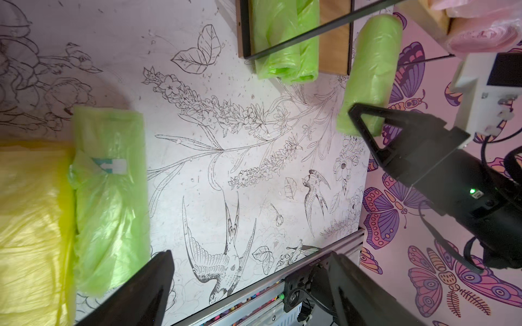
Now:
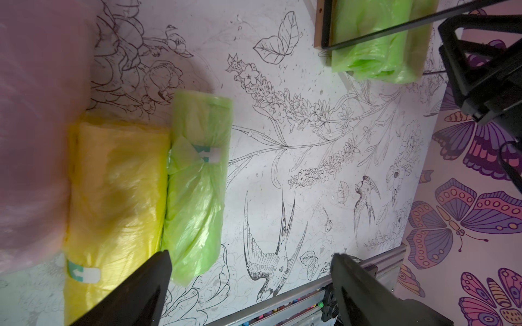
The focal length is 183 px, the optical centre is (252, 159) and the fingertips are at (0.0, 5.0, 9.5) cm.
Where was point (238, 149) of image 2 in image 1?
[167, 157]
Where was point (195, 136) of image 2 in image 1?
[93, 150]
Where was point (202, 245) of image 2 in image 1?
[116, 254]
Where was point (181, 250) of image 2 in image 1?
[91, 262]
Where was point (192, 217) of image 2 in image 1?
[98, 228]
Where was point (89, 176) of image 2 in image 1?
out of view
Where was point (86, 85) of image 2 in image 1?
out of view
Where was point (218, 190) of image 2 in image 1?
[130, 198]
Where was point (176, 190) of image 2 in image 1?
[81, 203]
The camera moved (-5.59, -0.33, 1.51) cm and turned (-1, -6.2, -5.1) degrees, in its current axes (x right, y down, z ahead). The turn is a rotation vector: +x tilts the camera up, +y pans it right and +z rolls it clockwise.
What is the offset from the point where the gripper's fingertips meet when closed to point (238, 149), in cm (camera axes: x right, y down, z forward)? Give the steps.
Same point in image 1: (167, 157)
Lens distortion: small
With the camera's turn undone = (167, 157) rotated by (1, 6.2, 5.1) degrees = (191, 148)
Shift in x = 191 - 238 = -47 px
Pixels from centre = 191 - 252 = -61 px
Depth = (focal length * move right - pixels from centre * move ahead) / shift = (183 * (-5.59) - (-61) * 1.51) / (-47) = (-1022.97 - (-92.11)) / (-47) = -930.86 / (-47) = 19.8 cm
Right of the camera = (x - centre x) * depth / focal length = (238 - 252) * 19.8 / 183 = -1.5 cm
Down from the camera = (y - centre y) * depth / focal length = (149 - 159) * 19.8 / 183 = -1.1 cm
From the fingertips = (right, down, depth) - fingertips = (-1.5, -1.1, 19.8) - (0.0, 5.0, 9.5) = (-1.5, -6.1, 10.3) cm
Between the fingers? no
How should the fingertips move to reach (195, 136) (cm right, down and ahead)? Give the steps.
Same point in image 1: (93, 150)
Lens distortion: small
With the camera's turn undone = (93, 150) rotated by (1, 6.2, 5.1) degrees = (126, 135)
Shift in x = 126 - 195 = -69 px
Pixels from centre = 126 - 252 = -126 px
Depth = (focal length * move right - pixels from centre * move ahead) / shift = (183 * (-5.59) - (-126) * 1.51) / (-69) = (-1022.97 - (-190.26)) / (-69) = -832.71 / (-69) = 12.1 cm
Right of the camera = (x - centre x) * depth / focal length = (195 - 252) * 12.1 / 183 = -3.8 cm
Down from the camera = (y - centre y) * depth / focal length = (136 - 159) * 12.1 / 183 = -1.5 cm
From the fingertips = (right, down, depth) - fingertips = (-3.8, -1.5, 12.1) - (0.0, 5.0, 9.5) = (-3.8, -6.5, 2.6) cm
Between the fingers? no
